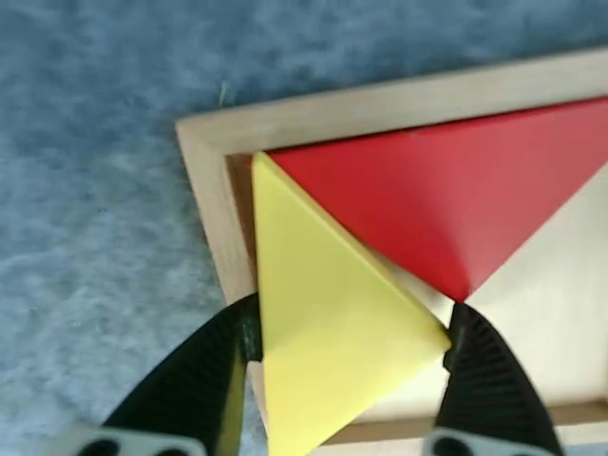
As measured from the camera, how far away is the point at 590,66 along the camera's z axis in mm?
93

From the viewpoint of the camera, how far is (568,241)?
0.12 meters

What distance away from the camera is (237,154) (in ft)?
0.34

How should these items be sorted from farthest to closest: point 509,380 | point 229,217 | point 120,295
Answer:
point 120,295 → point 229,217 → point 509,380

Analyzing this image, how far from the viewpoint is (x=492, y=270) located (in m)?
0.11

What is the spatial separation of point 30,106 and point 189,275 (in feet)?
0.19

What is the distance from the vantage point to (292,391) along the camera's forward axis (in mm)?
121

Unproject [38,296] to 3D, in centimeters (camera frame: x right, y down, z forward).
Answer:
(-8.4, 2.1, 13.0)

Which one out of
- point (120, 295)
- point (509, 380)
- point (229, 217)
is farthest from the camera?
point (120, 295)

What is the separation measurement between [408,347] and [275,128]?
0.07m

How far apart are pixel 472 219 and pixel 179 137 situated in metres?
0.07

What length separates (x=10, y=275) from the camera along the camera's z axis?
0.416 feet

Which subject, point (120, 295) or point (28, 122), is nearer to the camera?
point (28, 122)

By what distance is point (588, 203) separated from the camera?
11.4 centimetres

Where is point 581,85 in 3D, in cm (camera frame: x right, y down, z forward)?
(5.9, -3.1, 9.4)

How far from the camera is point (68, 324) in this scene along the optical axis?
0.13 meters

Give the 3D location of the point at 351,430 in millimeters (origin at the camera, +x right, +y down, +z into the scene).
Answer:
(12, 69, 147)

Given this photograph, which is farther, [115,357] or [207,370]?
[115,357]

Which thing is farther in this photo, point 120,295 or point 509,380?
point 120,295

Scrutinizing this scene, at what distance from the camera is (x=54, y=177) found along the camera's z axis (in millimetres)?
114

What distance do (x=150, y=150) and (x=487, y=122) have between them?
0.270 ft

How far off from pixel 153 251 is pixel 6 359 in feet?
0.22

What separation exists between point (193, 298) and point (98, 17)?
3.05 inches
